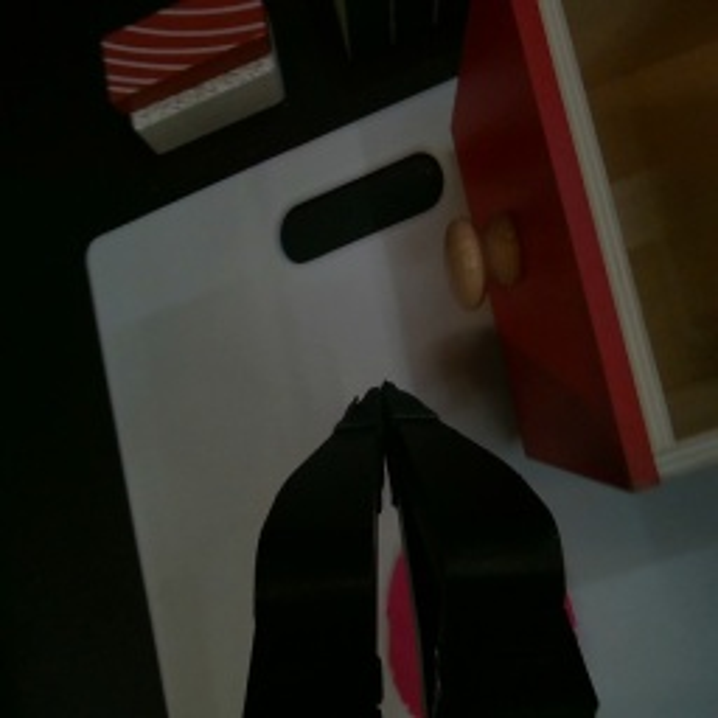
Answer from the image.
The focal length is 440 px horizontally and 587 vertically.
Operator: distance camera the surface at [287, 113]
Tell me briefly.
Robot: 9.9 inches.
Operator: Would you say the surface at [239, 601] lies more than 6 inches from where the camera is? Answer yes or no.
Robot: Yes.
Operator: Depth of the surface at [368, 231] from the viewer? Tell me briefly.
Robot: 9.4 inches, roughly.
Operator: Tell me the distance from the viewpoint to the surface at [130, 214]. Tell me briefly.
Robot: The surface at [130, 214] sits about 10.2 inches away.
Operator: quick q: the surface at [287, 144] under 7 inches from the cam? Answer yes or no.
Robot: No.
